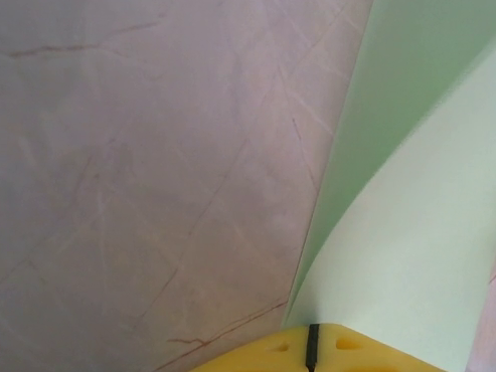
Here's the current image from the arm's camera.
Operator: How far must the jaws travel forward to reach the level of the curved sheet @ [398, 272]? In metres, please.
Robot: approx. 0.018 m
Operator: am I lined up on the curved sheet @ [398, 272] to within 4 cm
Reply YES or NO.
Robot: YES
